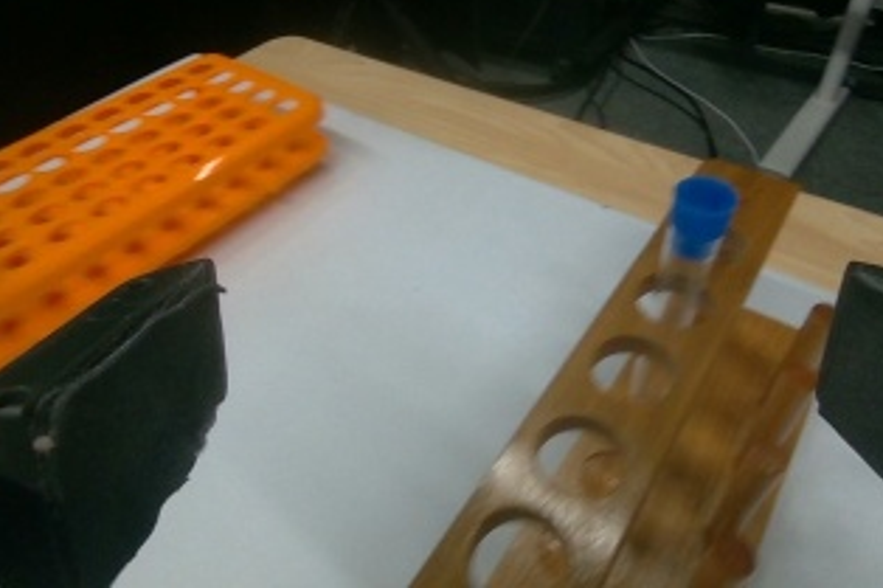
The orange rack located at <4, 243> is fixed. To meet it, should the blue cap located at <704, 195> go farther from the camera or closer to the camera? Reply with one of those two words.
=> farther
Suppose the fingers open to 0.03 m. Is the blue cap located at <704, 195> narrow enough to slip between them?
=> yep
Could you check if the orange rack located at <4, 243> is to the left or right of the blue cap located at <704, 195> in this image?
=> left
